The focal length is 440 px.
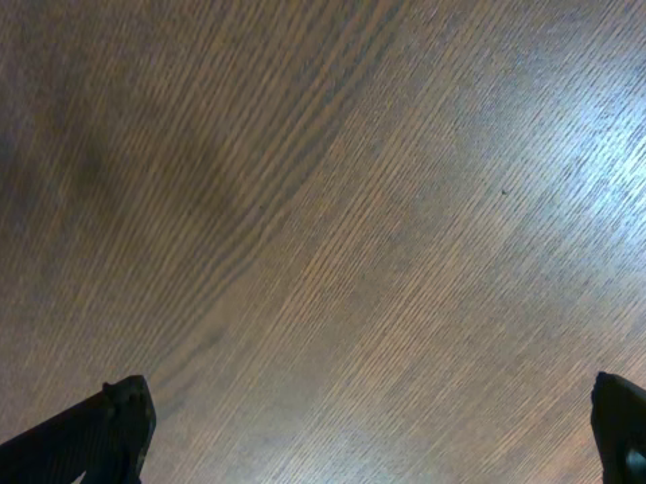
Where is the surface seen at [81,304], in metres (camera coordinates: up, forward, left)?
(-0.032, 0.234, 0.122)

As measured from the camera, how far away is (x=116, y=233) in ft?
0.718

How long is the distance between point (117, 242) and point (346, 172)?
0.116 meters

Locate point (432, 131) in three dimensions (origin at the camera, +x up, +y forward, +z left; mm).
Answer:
(51, 195, -50)

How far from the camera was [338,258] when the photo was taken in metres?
0.219

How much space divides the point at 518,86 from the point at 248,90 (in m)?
0.119

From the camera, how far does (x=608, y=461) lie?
79 millimetres

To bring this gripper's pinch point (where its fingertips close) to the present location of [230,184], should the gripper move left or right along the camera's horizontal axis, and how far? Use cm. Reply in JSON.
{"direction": "left", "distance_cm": 5.1}

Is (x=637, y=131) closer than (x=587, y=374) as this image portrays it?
Yes

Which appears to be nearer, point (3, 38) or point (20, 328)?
point (3, 38)

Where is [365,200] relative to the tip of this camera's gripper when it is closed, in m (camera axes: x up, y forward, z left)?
(0.054, 0.113, -0.012)

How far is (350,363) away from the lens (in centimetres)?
24.2

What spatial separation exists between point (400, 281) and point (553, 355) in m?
0.102

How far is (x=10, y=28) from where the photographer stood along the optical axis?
0.189m

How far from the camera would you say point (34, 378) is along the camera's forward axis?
0.824 feet

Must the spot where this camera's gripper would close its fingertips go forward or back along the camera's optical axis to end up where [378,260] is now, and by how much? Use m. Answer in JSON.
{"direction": "forward", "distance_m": 0.124}

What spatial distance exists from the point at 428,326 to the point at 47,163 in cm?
20.0

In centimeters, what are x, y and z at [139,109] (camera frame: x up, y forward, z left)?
(5.8, 19.8, 8.0)

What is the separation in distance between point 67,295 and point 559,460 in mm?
302

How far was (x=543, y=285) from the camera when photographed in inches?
8.68

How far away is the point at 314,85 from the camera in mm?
191

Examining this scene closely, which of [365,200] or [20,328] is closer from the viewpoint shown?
[365,200]

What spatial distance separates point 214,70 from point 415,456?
0.794 feet

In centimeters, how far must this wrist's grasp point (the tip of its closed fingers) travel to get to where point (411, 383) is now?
16.3

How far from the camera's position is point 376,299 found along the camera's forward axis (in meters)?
0.227
